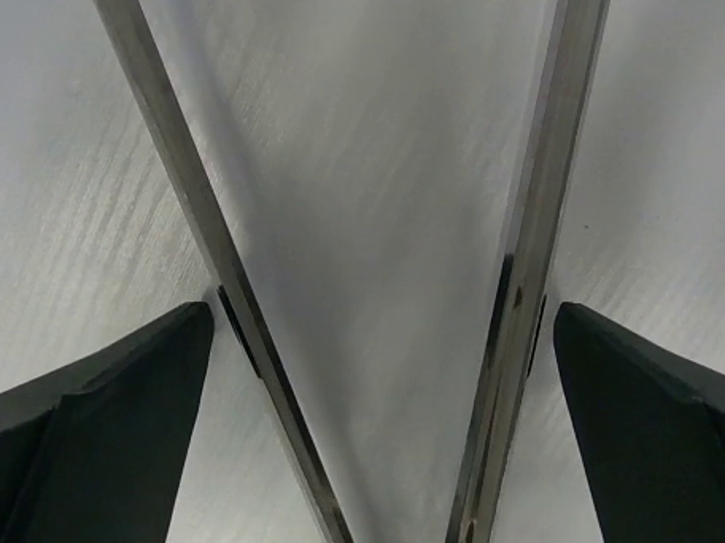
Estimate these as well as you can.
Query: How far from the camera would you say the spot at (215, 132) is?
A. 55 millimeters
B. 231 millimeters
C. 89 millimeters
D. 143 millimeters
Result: D. 143 millimeters
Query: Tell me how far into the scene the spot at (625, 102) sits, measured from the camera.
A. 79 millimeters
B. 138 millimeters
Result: B. 138 millimeters
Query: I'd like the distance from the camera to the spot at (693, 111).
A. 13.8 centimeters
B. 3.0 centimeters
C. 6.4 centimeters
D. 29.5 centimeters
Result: A. 13.8 centimeters
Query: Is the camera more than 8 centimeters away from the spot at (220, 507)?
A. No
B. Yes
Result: B. Yes
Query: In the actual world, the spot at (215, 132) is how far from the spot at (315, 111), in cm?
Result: 2.4 centimeters
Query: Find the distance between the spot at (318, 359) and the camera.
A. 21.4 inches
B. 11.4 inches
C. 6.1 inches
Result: C. 6.1 inches
